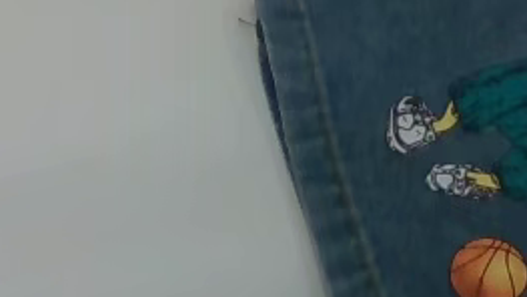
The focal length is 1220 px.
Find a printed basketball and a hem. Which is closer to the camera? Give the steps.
Printed basketball: pixel (485, 271), depth ~ 42.7 cm
Hem: pixel (295, 79), depth ~ 47.5 cm
Compare the depths: 42.7 < 47.5
Closer: printed basketball
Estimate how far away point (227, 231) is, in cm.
45.1
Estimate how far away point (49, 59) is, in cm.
50.0
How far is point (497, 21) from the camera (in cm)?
47.8
